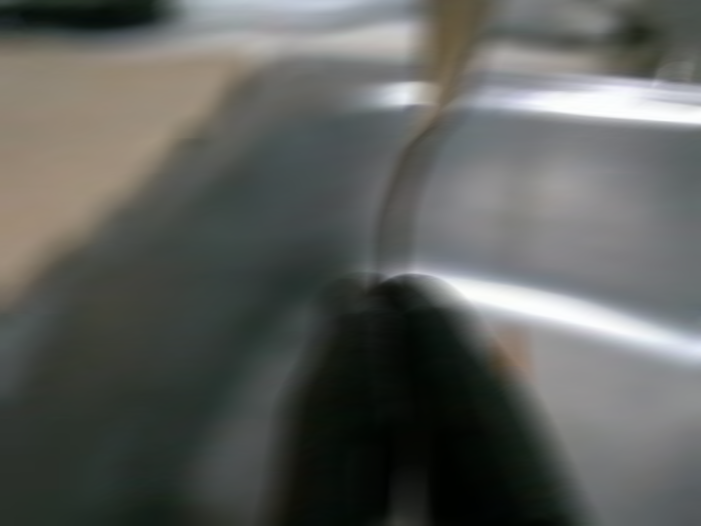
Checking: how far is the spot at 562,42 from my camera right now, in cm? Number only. 31.6
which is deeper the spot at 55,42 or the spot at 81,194 spot at 55,42
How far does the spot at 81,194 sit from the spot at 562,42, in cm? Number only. 32.5
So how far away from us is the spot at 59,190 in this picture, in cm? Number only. 20.3
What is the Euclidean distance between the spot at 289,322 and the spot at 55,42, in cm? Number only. 29.5
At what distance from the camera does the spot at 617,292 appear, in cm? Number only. 32.6
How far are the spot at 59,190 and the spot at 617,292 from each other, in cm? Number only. 36.1
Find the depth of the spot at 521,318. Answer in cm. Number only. 35.2
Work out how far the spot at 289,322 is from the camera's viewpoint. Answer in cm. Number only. 32.7
